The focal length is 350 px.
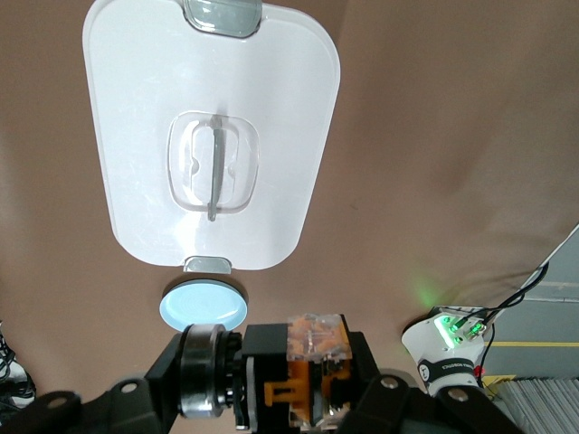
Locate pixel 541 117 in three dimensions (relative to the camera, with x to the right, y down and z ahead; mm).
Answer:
(418, -168, 579)

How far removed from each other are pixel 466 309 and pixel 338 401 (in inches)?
36.08

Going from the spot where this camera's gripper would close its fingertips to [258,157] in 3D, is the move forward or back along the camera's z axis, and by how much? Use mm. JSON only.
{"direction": "forward", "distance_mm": 228}

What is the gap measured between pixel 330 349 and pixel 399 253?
658 mm

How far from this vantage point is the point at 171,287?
73.2 centimetres

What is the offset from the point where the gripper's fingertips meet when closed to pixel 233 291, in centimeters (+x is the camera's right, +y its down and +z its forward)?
(-11.2, 9.7, 58.4)

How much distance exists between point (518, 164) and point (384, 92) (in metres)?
0.31

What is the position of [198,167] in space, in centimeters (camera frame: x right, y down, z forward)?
(-10.4, -5.7, 39.1)

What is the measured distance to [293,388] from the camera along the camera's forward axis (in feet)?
0.41

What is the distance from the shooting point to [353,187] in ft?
2.05

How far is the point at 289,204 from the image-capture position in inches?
17.29

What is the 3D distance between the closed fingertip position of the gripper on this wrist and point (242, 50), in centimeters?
26.5

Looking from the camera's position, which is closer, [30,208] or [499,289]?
[30,208]

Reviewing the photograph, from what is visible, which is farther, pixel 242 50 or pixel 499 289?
pixel 499 289

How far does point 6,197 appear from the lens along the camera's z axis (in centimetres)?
55.2

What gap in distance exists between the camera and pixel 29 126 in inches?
19.20

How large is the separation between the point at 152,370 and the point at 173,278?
2.059ft

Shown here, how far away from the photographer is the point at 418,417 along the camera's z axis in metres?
0.10

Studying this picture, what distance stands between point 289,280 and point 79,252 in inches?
16.32

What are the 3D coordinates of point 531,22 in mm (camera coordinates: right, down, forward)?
(333, -272, 481)

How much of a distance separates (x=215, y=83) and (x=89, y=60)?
112 mm

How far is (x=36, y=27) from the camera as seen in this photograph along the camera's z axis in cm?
41.8

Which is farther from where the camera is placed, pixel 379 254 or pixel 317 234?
pixel 379 254

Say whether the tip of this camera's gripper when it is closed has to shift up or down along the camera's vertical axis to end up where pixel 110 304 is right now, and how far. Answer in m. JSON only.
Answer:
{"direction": "down", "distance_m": 0.124}

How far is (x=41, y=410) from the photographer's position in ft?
0.32

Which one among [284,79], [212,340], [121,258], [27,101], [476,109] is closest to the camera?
[212,340]

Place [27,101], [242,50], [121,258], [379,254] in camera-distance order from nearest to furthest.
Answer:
1. [242,50]
2. [27,101]
3. [121,258]
4. [379,254]
